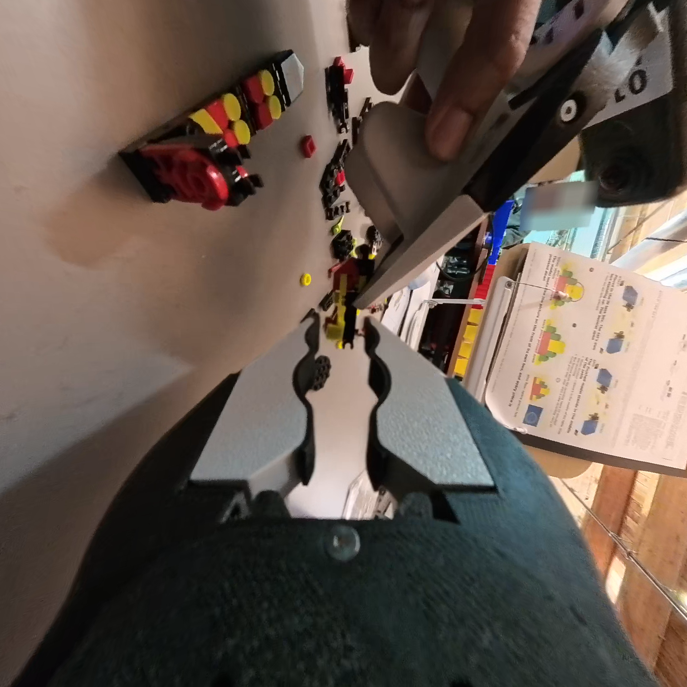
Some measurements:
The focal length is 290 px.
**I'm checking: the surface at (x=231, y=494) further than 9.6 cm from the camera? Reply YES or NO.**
NO.

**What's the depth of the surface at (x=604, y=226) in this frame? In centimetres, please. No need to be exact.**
The camera is 449 cm from the surface at (x=604, y=226).

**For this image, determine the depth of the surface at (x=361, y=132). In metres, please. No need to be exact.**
Somewhere near 0.11 m.

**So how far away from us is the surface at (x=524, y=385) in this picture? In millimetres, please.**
Maybe 438 mm.

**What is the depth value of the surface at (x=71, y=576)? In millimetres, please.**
107 mm from the camera.

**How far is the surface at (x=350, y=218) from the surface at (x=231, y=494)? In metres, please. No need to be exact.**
Looks like 0.22 m.

